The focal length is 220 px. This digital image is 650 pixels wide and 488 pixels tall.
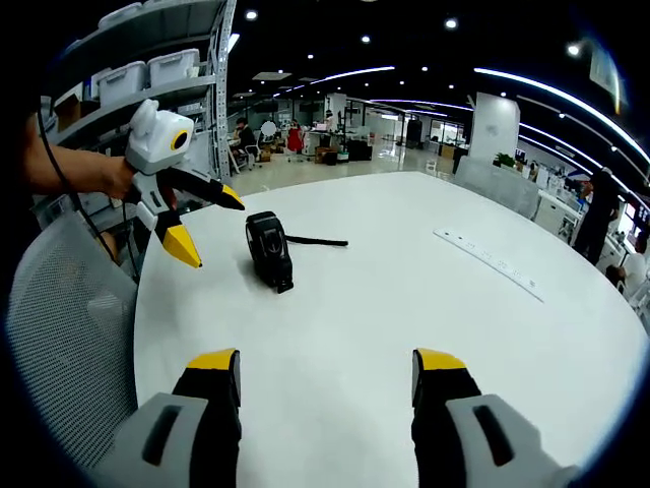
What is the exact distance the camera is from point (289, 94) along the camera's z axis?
4.885 metres

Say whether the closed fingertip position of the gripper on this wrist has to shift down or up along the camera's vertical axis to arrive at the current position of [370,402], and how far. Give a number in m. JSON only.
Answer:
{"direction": "down", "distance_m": 0.078}

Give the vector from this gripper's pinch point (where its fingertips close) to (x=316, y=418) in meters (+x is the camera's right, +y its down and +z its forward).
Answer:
(-0.014, 0.086, 0.023)

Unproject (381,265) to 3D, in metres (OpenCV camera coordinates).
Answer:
(0.088, 0.023, 0.342)

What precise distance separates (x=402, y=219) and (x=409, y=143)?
5.695m

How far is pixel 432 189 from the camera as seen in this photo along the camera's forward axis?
780 mm

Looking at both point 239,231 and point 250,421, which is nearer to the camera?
point 250,421

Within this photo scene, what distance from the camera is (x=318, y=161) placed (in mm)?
4564

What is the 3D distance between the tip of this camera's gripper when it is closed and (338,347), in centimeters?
10.0

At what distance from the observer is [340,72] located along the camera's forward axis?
4083 millimetres

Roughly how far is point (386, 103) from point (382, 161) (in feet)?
7.369

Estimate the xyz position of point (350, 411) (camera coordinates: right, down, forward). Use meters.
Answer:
(0.021, 0.144, 0.155)

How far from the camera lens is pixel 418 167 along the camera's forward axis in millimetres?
3898

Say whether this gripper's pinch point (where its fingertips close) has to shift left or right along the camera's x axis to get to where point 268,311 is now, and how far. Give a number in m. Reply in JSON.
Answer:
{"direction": "left", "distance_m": 0.078}

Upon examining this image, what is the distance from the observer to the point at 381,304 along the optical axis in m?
0.270

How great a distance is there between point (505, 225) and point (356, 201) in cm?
52.3

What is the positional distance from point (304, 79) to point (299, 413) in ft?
21.192

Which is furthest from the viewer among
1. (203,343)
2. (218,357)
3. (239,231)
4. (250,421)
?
(239,231)

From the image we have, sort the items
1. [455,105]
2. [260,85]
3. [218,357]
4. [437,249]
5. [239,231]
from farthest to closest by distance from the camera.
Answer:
[260,85] > [455,105] > [239,231] > [437,249] > [218,357]

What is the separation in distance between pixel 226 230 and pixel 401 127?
5994mm

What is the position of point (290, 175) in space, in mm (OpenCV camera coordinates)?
(-645, -1348, 3567)

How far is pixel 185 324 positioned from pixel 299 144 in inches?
206.13

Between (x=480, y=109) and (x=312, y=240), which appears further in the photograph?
(x=480, y=109)

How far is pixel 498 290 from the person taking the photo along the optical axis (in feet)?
0.933

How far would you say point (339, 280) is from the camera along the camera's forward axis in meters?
0.311

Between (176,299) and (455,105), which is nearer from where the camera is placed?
(176,299)

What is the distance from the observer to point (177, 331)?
210 millimetres
